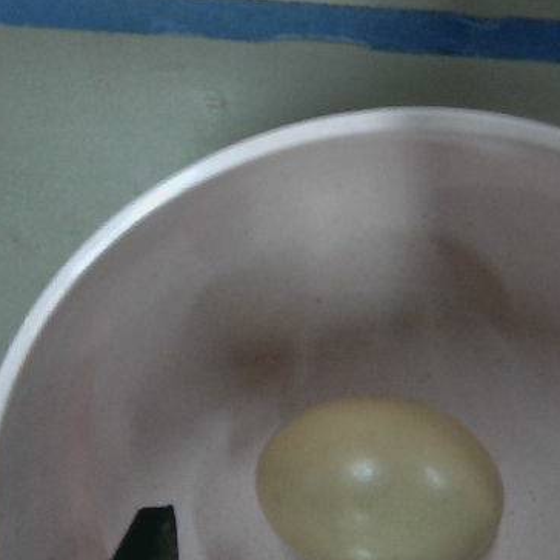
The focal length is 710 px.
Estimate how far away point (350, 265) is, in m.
0.176
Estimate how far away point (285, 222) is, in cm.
16.1
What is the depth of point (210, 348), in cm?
17.5
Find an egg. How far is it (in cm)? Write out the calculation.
Location: (379, 488)
Endpoints: (257, 490), (502, 490)
Apparent span = 502 − 257 = 245 px
Physical span ≈ 5.6 cm
Depth = focal length × physical span ÷ apparent span = 710 × 5.6 ÷ 245 = 16.2 cm
